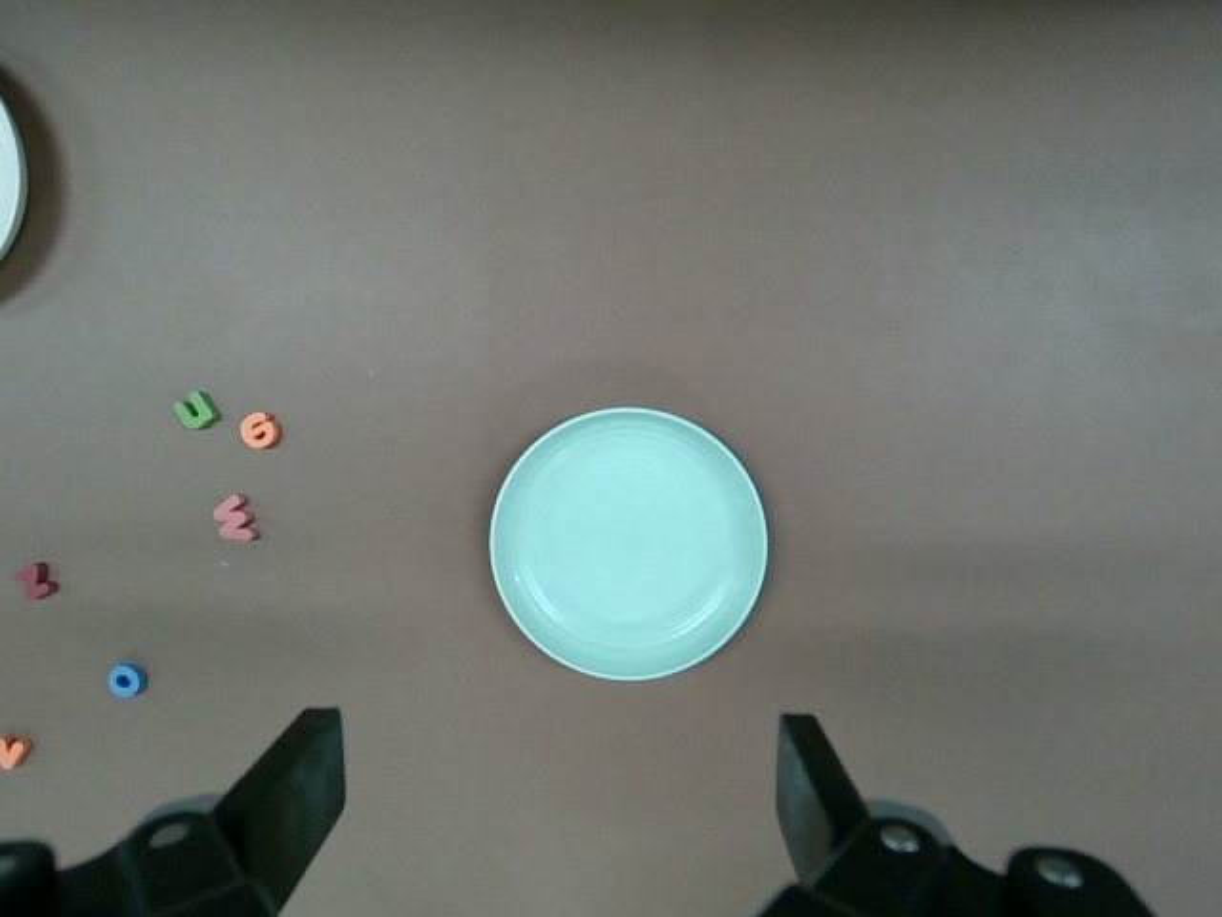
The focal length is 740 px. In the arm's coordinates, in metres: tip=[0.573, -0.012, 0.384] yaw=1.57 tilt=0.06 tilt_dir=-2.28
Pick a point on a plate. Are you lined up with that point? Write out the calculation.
Plate: pixel (631, 530)
Spot straight below the gripper: (619, 502)
Gap right in the picture ~ 0.009 m
Gap up in the picture ~ -0.021 m
Picture right, in the arm's axes = (cos(yaw), sin(yaw)) = (cos(1.57), sin(1.57)) = (0.001, 1.000)
Picture up, in the arm's axes = (-sin(yaw), cos(yaw)) = (-1.000, 0.001)
Move = gap right * picture right + gap up * picture up = 0.009 * (0.001, 1.000) + (-0.021) * (-1.000, 0.001) = (0.021, 0.009) m
Target = tip + move = (0.573, -0.012) + (0.021, 0.009) = (0.594, -0.003) m
Length of the move = sqrt(0.021**2 + 0.009**2) = 0.023 m
Lined up (within 0.02 m)? 0.023 >= 0.02, so no
